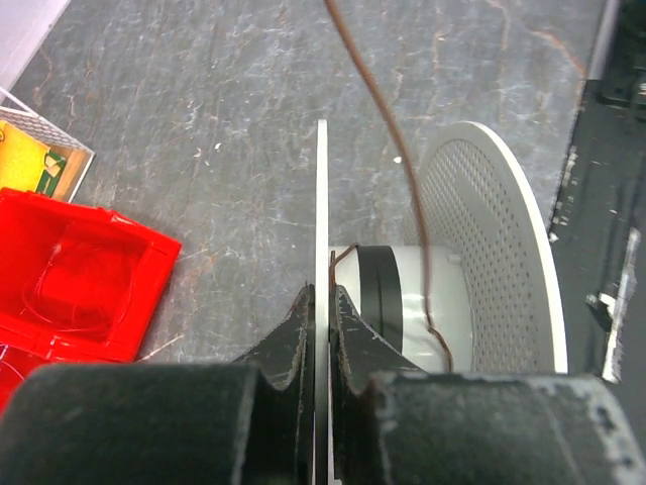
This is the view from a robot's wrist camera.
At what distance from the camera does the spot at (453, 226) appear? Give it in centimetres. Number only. 18.7
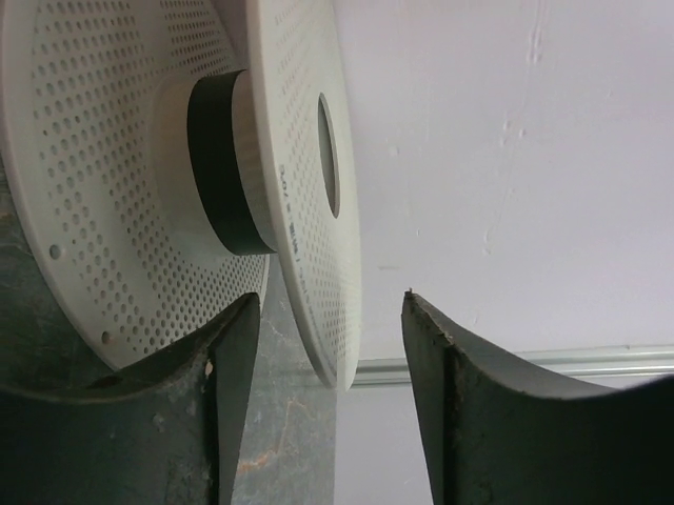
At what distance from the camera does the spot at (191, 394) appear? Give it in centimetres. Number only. 7.9
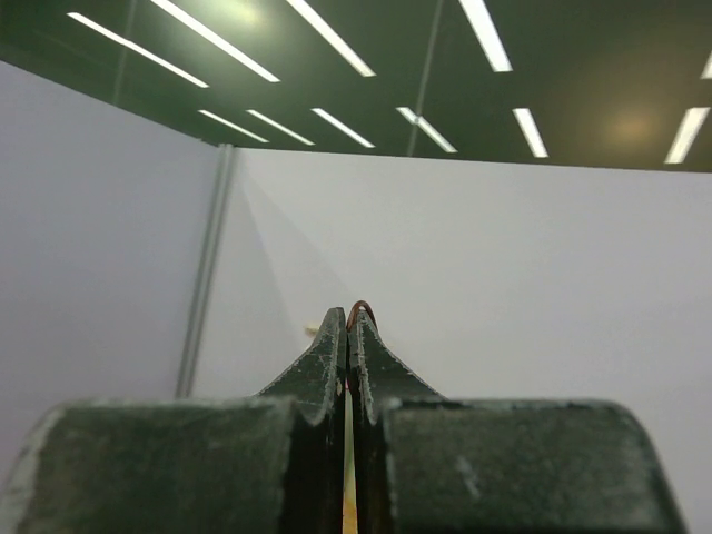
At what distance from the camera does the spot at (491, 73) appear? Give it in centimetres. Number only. 233.4
